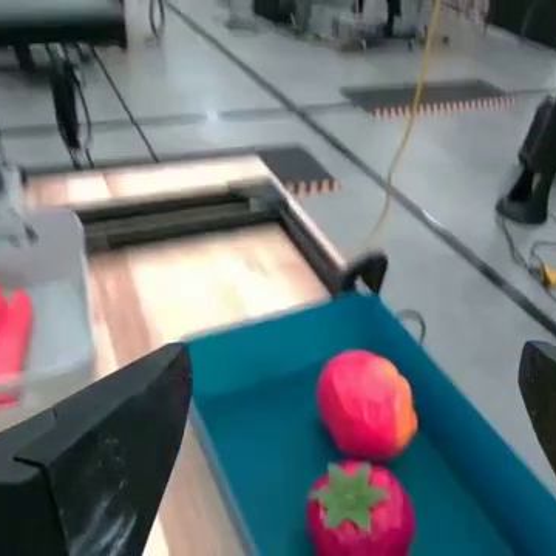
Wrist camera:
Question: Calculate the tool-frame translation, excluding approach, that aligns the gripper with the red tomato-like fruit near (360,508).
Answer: right 20 mm and down 191 mm

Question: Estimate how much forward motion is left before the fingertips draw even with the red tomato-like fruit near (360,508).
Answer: 152 mm

